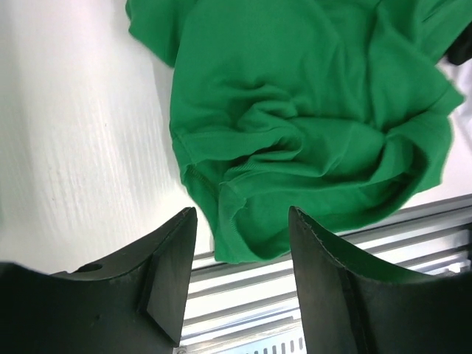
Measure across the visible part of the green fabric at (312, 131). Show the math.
Actual span ≈ 25.6 cm
Edge pixels: (170, 131), (450, 131)
Span in the image = 450 − 170 = 280 px
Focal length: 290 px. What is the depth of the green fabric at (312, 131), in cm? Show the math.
Distance = focal length × actual span ÷ span in the image = 290 × 25.6 ÷ 280 = 26.5 cm
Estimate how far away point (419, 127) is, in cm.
26.6
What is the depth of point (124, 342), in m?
0.067
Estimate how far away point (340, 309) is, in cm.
6.9
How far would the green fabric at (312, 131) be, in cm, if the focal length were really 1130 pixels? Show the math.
Distance = focal length × actual span ÷ span in the image = 1130 × 25.6 ÷ 280 = 103.3 cm
